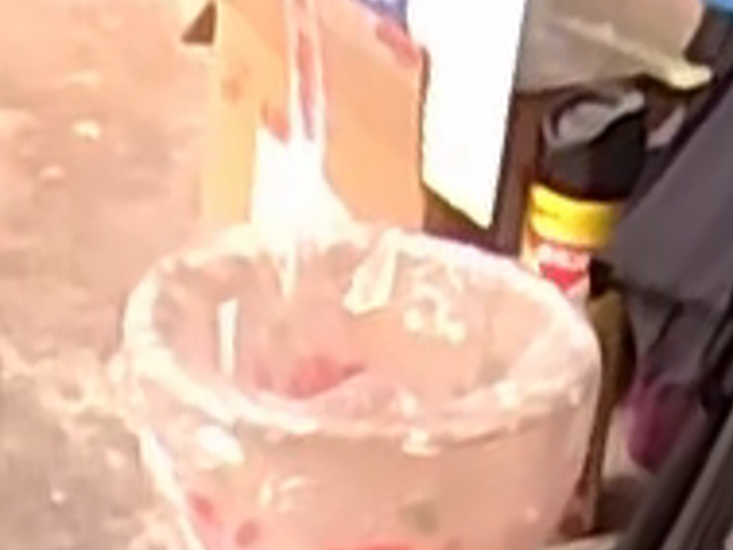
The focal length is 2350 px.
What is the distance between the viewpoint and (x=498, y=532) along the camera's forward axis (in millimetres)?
1048

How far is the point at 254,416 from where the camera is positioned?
3.295 ft

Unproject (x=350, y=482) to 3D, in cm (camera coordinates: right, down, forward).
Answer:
(-0.7, 8.9, 100.7)

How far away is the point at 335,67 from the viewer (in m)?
1.275

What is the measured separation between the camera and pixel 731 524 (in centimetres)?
98.2

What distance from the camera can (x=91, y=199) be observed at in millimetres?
1502

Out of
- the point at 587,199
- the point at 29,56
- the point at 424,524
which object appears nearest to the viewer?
the point at 424,524

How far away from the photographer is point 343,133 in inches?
50.72

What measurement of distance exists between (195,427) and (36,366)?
39.1cm

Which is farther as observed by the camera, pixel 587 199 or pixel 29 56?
pixel 29 56

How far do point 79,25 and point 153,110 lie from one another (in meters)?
0.118

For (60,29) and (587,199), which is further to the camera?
(60,29)

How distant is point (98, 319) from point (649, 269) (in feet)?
1.395

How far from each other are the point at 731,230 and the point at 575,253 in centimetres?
14.0

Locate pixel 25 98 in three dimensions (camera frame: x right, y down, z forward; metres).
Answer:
(-0.233, -0.120, 1.612)

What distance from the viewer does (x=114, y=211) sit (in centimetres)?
149.0

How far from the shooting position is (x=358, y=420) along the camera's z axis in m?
0.999

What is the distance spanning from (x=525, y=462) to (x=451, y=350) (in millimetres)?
124

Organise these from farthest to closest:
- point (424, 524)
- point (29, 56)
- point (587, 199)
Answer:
1. point (29, 56)
2. point (587, 199)
3. point (424, 524)

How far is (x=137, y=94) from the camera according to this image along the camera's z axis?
1594mm

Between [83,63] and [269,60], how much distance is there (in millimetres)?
293

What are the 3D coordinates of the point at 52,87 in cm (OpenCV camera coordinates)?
(-21.5, -12.9, 161.5)
